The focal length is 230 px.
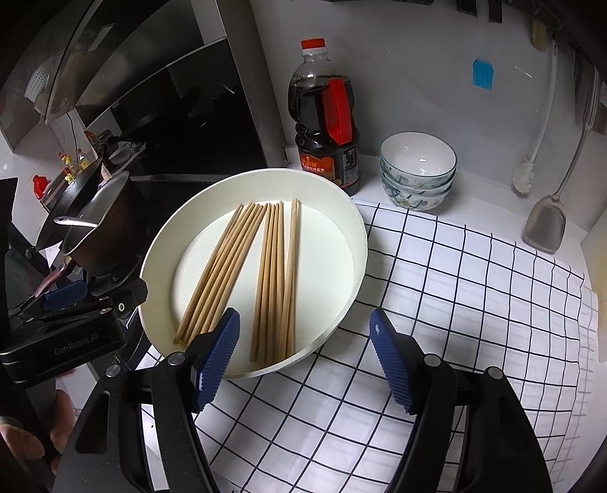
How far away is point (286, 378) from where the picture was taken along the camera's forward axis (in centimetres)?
23.6

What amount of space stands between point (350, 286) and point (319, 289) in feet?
0.118

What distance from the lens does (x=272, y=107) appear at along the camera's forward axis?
366 millimetres

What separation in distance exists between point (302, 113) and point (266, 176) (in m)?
0.108

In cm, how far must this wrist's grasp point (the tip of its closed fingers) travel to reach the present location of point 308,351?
6.0

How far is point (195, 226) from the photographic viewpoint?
34.7cm

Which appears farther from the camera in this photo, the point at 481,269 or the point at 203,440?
the point at 481,269

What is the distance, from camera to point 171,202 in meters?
0.491

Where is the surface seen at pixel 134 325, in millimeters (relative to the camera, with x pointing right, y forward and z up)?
(-283, 301, -112)

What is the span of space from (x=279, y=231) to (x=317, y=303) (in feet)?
0.392

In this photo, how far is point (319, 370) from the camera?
0.779 ft

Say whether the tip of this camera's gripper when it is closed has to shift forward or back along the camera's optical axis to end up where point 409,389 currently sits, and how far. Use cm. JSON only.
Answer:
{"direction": "back", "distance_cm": 6.3}

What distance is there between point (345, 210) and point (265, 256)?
0.118m

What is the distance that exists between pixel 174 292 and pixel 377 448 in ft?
1.074

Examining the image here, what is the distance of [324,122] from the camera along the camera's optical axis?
0.950ft

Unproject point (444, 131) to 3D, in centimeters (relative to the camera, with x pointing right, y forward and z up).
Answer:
(22.8, 29.1, 20.7)

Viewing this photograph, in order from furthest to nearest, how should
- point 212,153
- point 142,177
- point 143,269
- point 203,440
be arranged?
point 142,177
point 212,153
point 143,269
point 203,440

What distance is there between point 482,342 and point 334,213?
0.262m

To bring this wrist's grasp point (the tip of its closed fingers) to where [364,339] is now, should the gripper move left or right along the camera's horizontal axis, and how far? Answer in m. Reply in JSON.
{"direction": "right", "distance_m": 0.066}

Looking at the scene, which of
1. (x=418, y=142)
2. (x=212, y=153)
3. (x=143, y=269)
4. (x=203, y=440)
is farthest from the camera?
(x=212, y=153)

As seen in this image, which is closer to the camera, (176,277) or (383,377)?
(383,377)

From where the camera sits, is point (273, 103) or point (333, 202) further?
point (273, 103)

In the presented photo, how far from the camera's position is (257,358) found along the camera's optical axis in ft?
0.758

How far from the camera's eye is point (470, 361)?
205mm

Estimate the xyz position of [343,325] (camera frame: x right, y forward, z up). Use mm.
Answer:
(44, 263, -79)

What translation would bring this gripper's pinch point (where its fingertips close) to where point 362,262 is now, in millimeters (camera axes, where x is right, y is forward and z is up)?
(53, 88, 32)

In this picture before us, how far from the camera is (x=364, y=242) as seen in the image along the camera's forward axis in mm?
224
